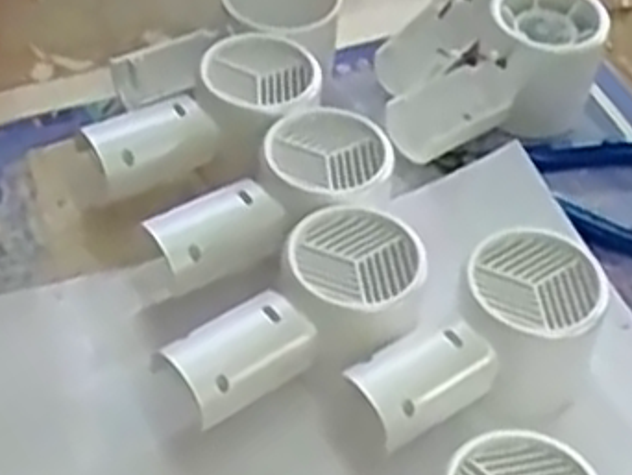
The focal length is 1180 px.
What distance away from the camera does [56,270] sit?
516 mm

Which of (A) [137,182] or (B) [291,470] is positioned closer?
(B) [291,470]

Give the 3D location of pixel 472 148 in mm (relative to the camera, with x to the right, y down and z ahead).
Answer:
(75, -43, 569)

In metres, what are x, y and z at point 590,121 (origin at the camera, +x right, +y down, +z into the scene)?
(0.140, -0.059, 0.606)

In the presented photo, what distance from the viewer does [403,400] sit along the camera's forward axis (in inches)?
17.08

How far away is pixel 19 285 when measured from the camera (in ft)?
1.660

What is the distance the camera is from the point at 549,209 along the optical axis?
530mm

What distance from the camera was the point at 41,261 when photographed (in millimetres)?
519

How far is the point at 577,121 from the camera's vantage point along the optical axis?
1.974ft

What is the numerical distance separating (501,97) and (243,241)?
16.0 cm

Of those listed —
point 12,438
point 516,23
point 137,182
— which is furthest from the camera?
point 516,23

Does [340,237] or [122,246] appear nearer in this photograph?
[340,237]

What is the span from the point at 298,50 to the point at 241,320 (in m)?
0.162

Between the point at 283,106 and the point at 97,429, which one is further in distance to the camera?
the point at 283,106

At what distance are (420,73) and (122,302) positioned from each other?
0.194 m

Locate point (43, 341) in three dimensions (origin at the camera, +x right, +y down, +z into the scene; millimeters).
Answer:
(-112, 43, 483)

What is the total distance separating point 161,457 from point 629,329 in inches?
8.04

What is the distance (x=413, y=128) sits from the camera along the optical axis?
0.563 meters

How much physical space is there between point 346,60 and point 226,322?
0.219m

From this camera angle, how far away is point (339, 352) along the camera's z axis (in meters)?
0.461

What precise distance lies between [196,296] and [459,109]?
6.50 inches

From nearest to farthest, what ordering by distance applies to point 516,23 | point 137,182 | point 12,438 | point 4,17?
point 12,438 < point 137,182 < point 516,23 < point 4,17

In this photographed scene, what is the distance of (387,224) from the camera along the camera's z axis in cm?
47.2
